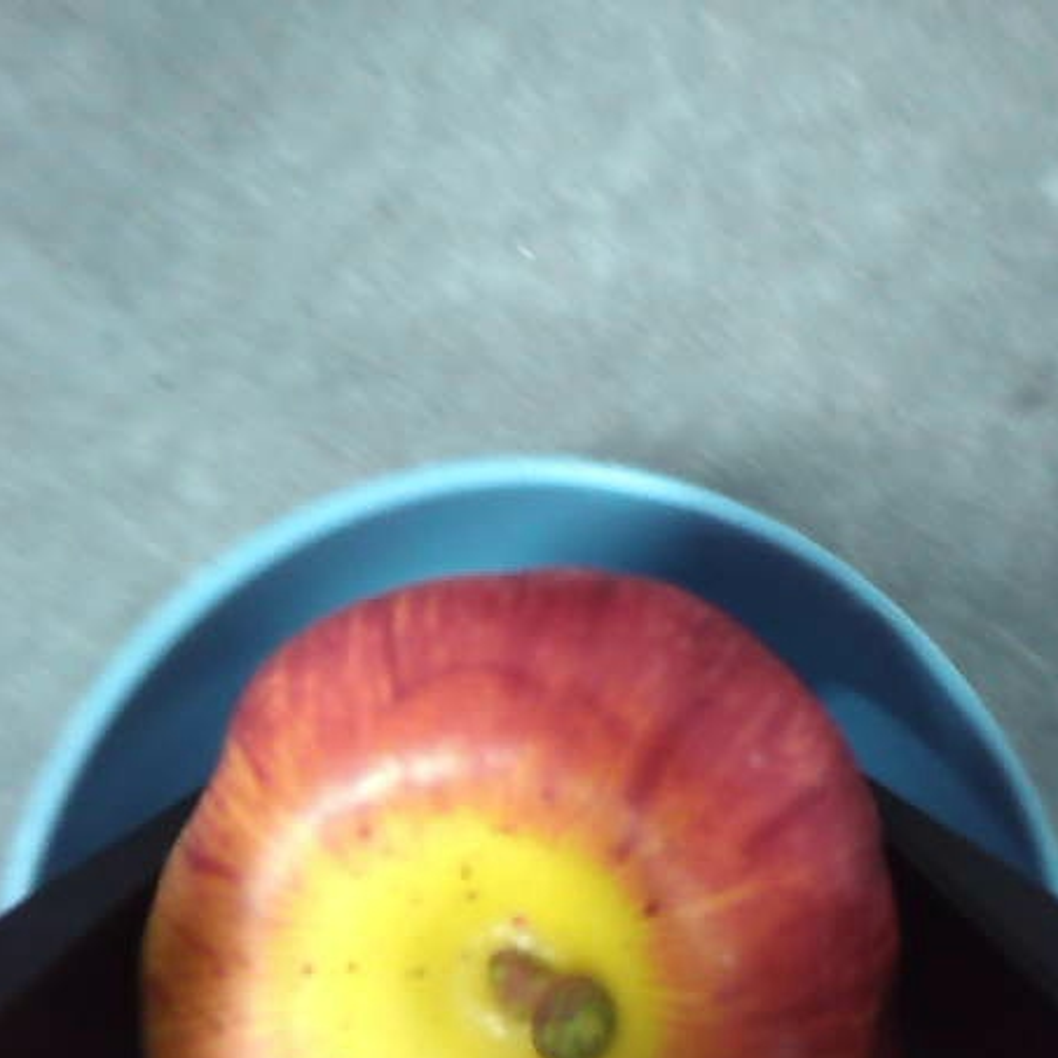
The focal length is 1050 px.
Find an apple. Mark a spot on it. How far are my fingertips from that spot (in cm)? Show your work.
Where the fingertips would meet: at (544, 811), depth ≈ 12.3 cm
Apple: at (525, 855), depth ≈ 7.7 cm
Forward = object depth − fingertip depth = 7.7 − 12.3 = -4.6 cm
Right of the fingertips ≈ -0.2 cm
Down from the fingertips ≈ -0.8 cm
Distance = √(forward² + right² + down²) = √((-4.6)² + (-0.2)² + (-0.8)²) = 4.7 cm
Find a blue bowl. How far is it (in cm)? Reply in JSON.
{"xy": [139, 743], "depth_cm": 12.8}
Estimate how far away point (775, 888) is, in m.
0.08
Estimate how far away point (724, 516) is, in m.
0.13
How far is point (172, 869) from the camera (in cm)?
8.9
